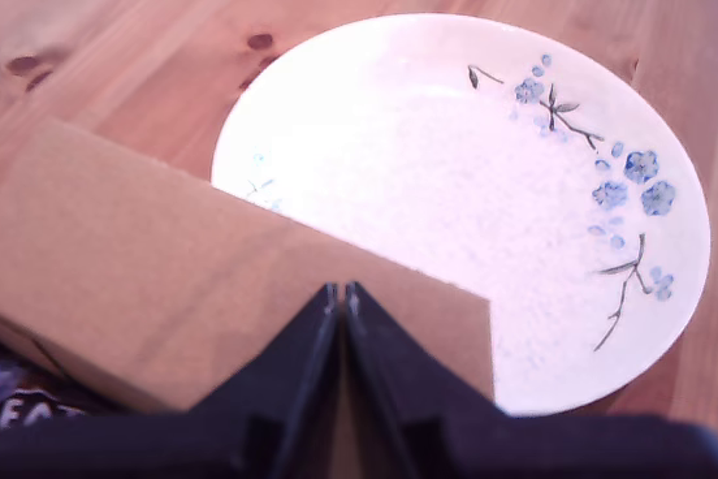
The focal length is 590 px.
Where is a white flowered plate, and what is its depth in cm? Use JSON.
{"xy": [462, 147], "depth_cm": 28.1}
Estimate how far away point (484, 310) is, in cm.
13.0
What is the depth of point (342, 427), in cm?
11.6
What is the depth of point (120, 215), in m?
0.148
